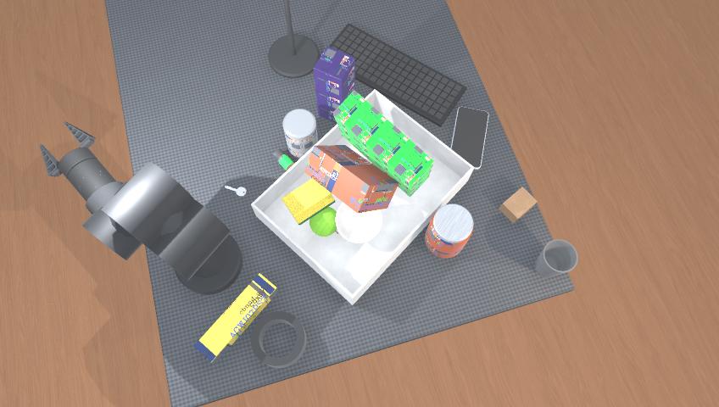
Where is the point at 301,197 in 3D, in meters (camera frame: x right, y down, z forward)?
(-0.124, -0.014, 1.157)

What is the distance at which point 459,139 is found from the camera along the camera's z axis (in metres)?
1.310

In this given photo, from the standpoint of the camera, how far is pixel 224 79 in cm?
137.2

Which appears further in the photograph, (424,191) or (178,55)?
(178,55)

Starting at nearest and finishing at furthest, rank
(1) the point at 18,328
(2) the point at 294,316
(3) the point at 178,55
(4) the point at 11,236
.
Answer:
1. (2) the point at 294,316
2. (3) the point at 178,55
3. (1) the point at 18,328
4. (4) the point at 11,236

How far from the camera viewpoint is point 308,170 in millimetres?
1159

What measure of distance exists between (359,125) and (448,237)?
0.953 feet

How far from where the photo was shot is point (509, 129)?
205.5cm

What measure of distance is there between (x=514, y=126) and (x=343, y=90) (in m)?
1.067

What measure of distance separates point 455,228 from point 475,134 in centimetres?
31.3

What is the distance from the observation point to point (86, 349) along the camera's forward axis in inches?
68.36

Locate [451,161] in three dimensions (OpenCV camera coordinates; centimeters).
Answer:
(21.3, -9.7, 125.5)

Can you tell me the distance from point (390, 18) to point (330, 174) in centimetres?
56.4

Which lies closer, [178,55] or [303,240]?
[303,240]

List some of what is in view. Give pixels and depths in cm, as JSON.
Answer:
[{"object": "box", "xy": [236, 319], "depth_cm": 111.5}, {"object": "sponge", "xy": [308, 201], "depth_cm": 114.8}]

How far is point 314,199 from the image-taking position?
45.12 inches

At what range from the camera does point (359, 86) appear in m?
1.370

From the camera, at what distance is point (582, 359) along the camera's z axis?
1.749 m
